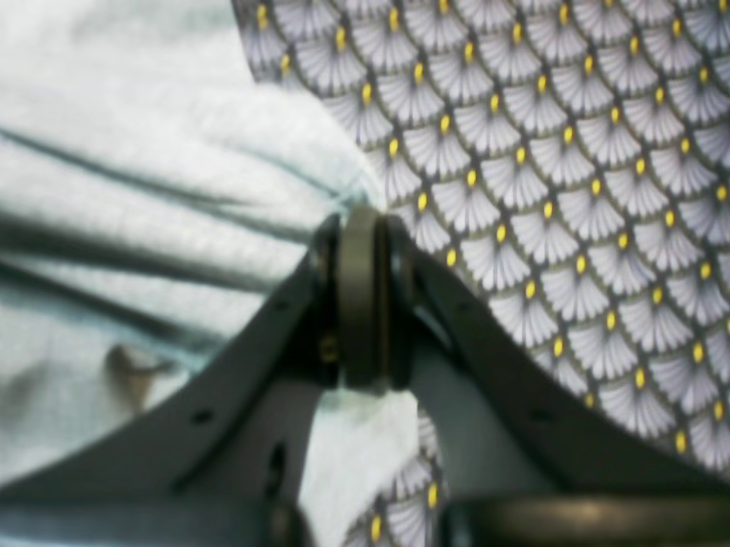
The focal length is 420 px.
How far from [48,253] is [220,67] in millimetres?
103

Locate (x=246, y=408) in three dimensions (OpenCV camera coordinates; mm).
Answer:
(-17, 19, 60)

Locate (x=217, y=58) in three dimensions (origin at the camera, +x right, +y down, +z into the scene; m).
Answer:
(-0.065, -0.096, 0.186)

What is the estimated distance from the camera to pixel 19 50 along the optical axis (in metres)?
0.17

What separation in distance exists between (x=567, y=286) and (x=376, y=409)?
10.3cm

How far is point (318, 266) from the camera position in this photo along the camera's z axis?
96 mm

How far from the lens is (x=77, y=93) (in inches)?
6.43

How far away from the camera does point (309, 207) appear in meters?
0.16

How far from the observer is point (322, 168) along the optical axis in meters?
0.16

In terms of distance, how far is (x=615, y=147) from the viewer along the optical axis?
19.8 centimetres

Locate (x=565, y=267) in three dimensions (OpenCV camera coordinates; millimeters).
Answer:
(92, -3, 190)

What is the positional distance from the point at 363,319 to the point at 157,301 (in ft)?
0.34

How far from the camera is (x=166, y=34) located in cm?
18.3

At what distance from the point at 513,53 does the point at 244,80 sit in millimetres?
127

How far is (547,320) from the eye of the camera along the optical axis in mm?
187

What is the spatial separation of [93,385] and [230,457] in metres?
0.13

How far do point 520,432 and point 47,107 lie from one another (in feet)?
0.64

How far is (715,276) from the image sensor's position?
19.5cm
